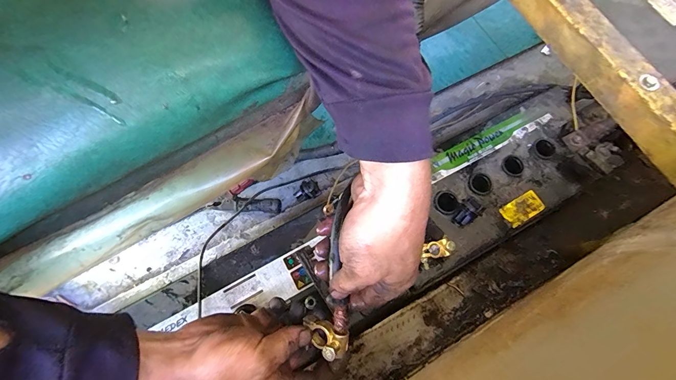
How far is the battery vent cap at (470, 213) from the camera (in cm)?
45.9
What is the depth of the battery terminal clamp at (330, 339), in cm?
30.9
